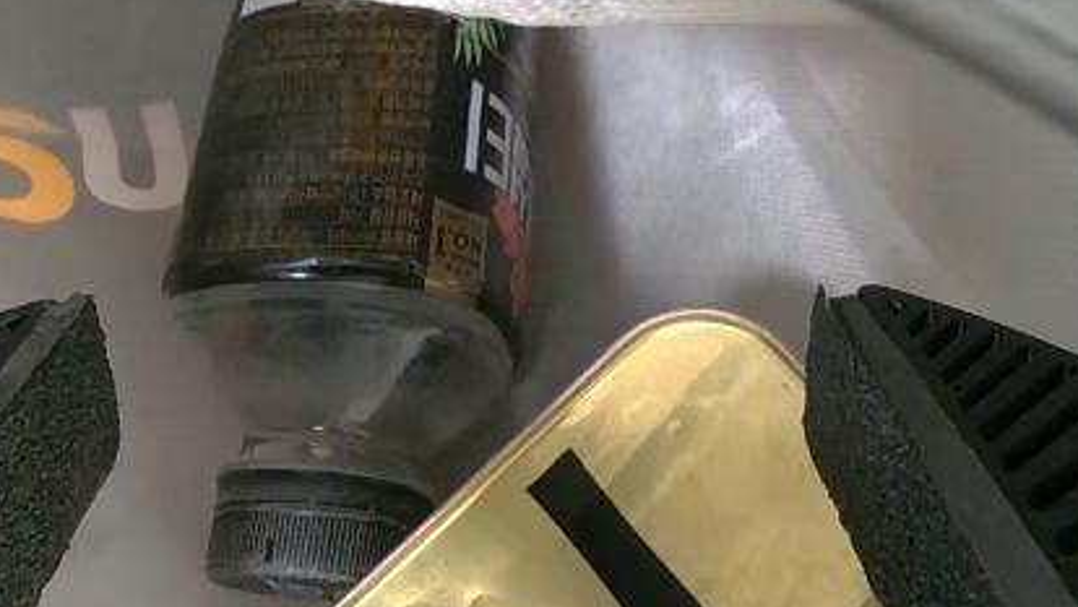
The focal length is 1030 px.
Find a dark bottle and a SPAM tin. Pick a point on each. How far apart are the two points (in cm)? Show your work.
Dark bottle: at (350, 233), depth ≈ 17.9 cm
SPAM tin: at (649, 545), depth ≈ 17.0 cm
Difference in the image plane ≈ 7.3 cm
Depth difference = 17.9 − 17.0 = 0.9 cm
Distance = √(difference in the image plane² + depth difference²) = √(7.3² + 0.9²) = 7.4 cm
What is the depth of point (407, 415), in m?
0.187
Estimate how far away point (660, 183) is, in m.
0.246
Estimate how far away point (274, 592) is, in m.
0.177
